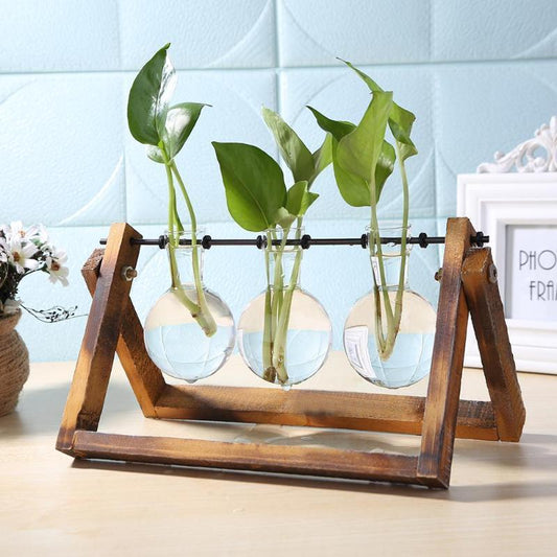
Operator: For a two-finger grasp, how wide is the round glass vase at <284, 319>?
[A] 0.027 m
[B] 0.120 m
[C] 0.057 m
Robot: C
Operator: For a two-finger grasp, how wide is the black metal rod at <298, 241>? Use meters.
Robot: 0.005 m
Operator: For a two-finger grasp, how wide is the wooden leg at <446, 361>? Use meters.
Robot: 0.018 m
